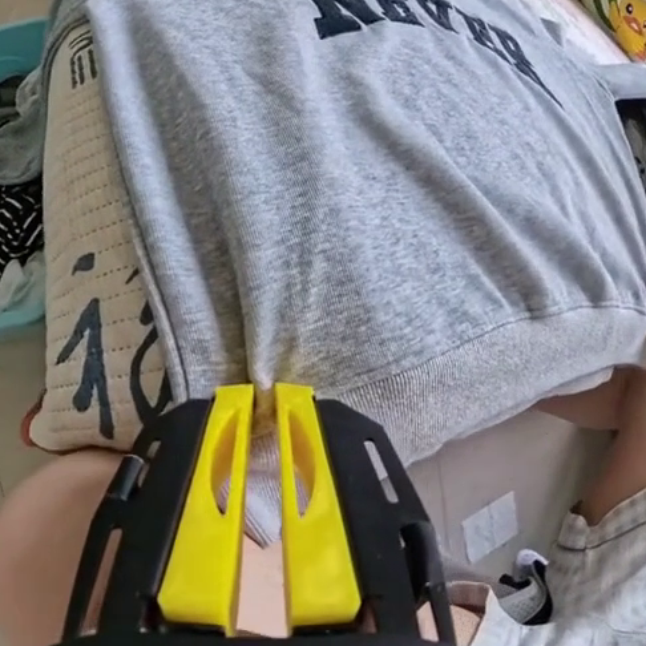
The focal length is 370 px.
How far is the spot at pixel [295, 368] from where the picture was taken? Reply in plain English.
In this image, the depth of the spot at pixel [295, 368] is roughly 184 mm.
Camera distance of the spot at pixel [515, 549]? Reply in plain English.
The camera sees the spot at pixel [515, 549] at a depth of 873 mm.
I'd like to know the distance between the spot at pixel [515, 549] and the spot at pixel [453, 343]. Reply in plain English.
The direct distance between the spot at pixel [515, 549] and the spot at pixel [453, 343] works out to 1017 mm.
